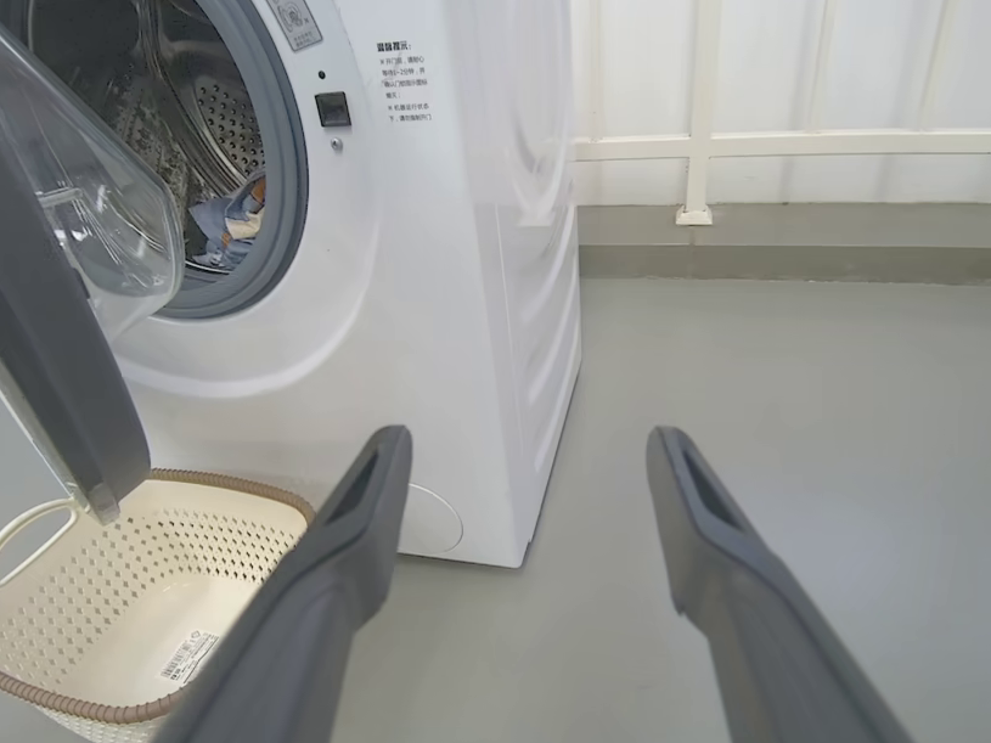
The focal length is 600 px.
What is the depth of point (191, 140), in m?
0.676
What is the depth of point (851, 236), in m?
1.053
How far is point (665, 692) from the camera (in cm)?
47.1
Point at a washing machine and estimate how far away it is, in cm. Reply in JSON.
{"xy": [461, 274], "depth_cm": 41.1}
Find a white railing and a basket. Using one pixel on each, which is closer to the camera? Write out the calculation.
White railing: pixel (827, 142), depth ≈ 102.0 cm
Basket: pixel (134, 567), depth ≈ 59.7 cm
Comparison: 59.7 < 102.0
Answer: basket
